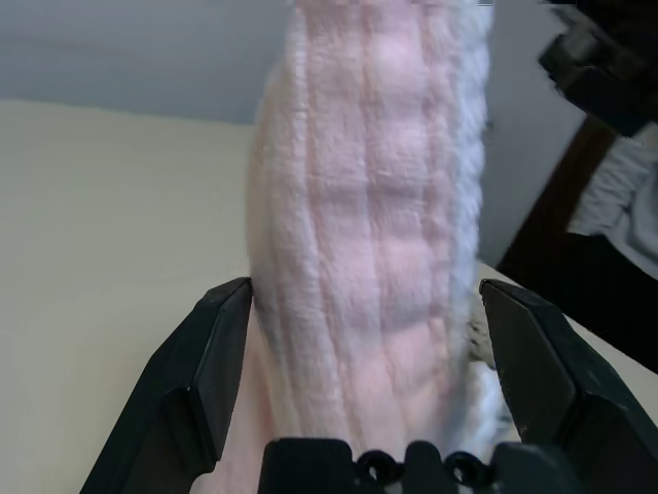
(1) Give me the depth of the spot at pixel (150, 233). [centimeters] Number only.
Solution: 53.3
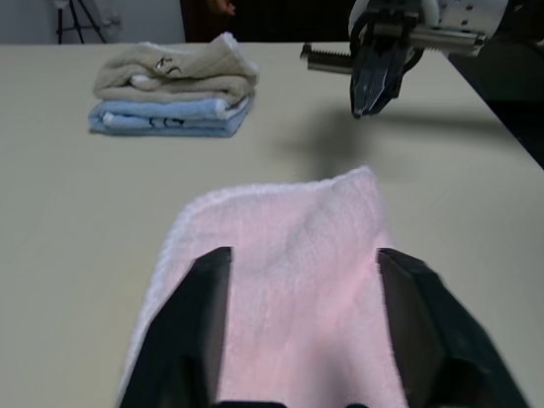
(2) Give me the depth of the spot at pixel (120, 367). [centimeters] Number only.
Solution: 20.8
